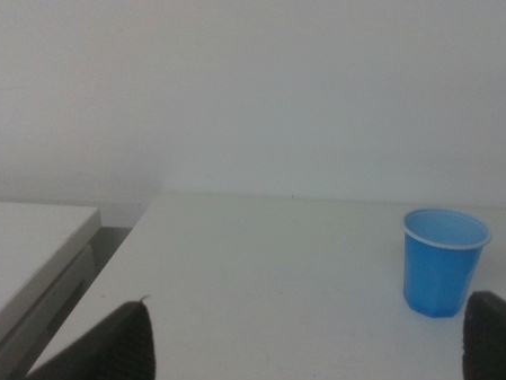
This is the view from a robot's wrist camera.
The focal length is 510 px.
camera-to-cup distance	41.2 centimetres.
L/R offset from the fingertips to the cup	11.2 centimetres right.
